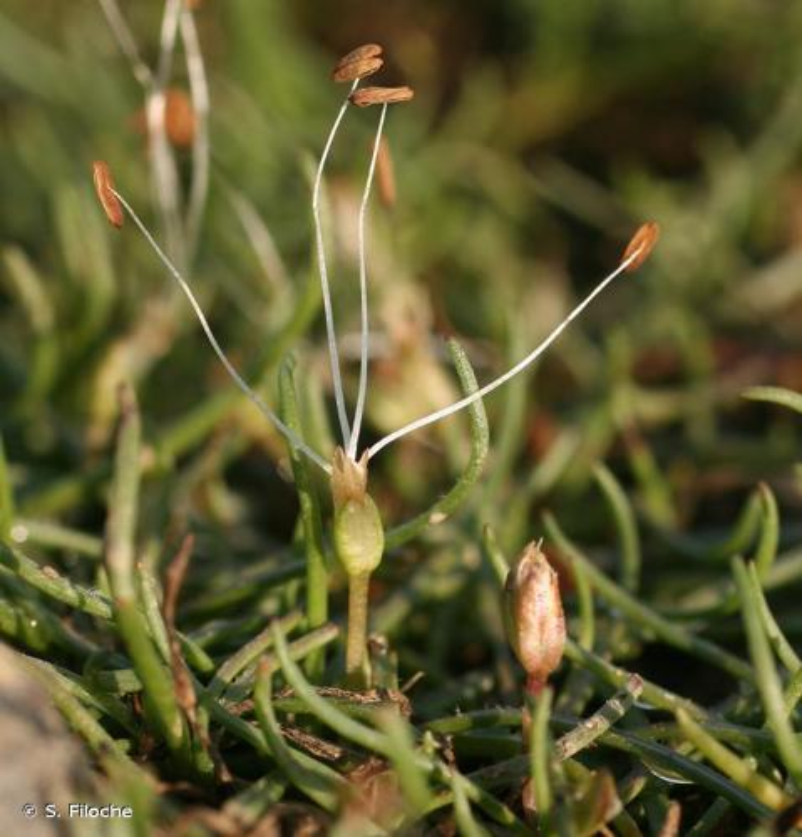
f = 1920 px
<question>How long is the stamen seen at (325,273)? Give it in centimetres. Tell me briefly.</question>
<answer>About 1.2 cm, I think.</answer>
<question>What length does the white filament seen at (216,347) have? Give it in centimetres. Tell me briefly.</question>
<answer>Somewhere around 1.2 cm.</answer>
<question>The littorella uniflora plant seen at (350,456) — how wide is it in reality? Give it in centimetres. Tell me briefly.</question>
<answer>roughly 1.9 cm</answer>
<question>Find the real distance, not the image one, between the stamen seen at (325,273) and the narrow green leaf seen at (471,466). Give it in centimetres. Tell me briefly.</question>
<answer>About 0.9 cm, straight-line.</answer>
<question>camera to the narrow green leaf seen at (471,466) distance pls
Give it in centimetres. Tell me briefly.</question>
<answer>Roughly 6.4 cm.</answer>
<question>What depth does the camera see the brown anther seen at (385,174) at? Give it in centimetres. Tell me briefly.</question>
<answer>Its depth is about 7.9 cm.</answer>
